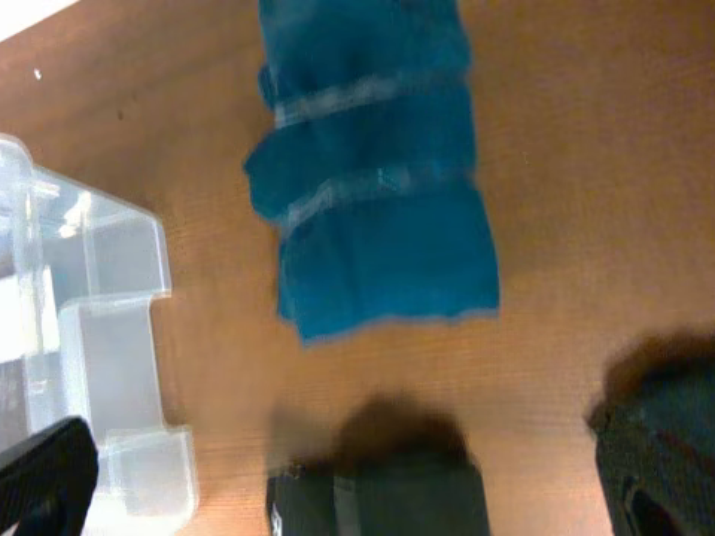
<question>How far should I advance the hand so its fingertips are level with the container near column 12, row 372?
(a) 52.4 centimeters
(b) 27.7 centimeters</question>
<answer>(b) 27.7 centimeters</answer>
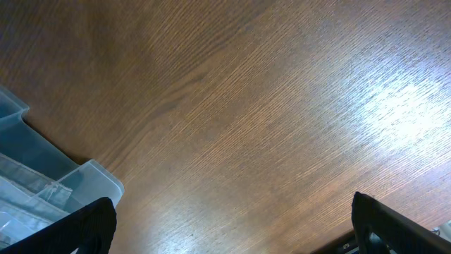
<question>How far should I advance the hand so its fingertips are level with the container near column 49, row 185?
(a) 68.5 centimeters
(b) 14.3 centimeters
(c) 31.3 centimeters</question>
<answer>(b) 14.3 centimeters</answer>
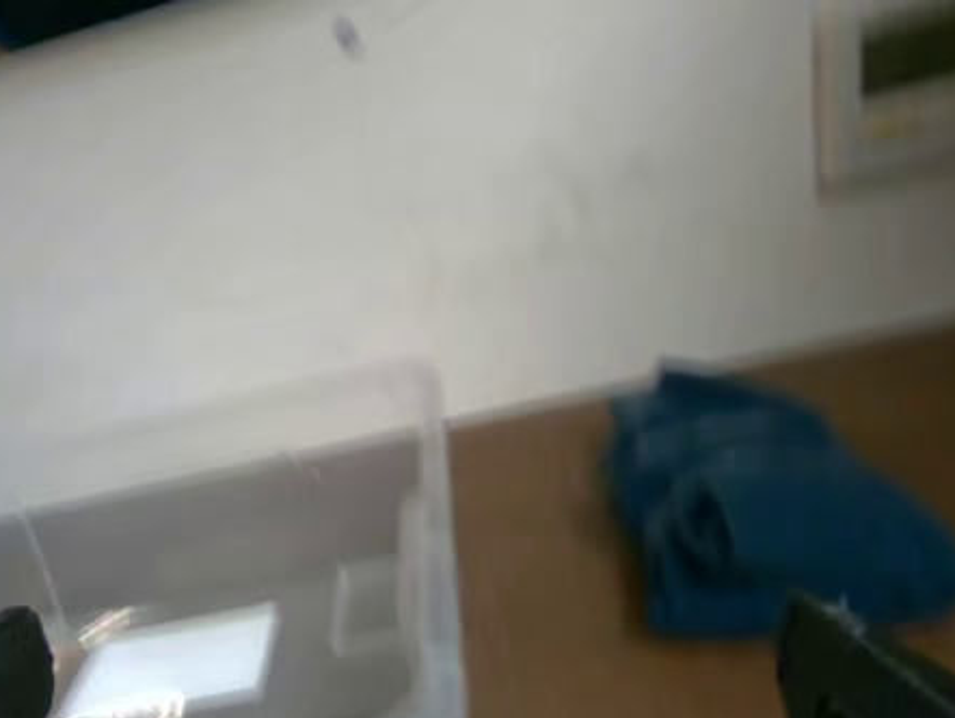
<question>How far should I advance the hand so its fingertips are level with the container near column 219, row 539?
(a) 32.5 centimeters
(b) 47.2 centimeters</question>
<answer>(a) 32.5 centimeters</answer>
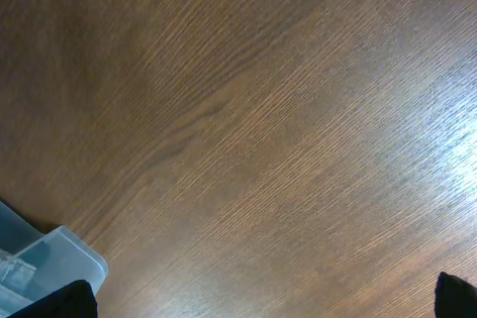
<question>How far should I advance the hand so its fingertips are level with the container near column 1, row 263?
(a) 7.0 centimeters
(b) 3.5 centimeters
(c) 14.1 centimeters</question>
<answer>(c) 14.1 centimeters</answer>
